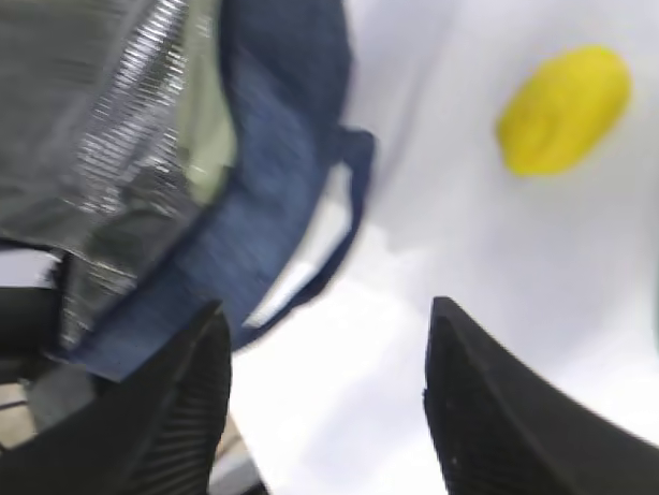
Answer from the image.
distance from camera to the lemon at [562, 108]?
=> 24.8 centimetres
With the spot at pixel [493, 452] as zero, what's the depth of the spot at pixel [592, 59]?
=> 16.5 centimetres
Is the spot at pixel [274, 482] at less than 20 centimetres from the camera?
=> no
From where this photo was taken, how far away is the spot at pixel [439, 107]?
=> 32.5 centimetres
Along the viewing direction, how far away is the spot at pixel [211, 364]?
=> 10.3 centimetres
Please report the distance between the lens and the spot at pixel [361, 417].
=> 34.7 centimetres
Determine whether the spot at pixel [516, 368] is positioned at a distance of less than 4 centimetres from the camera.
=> no
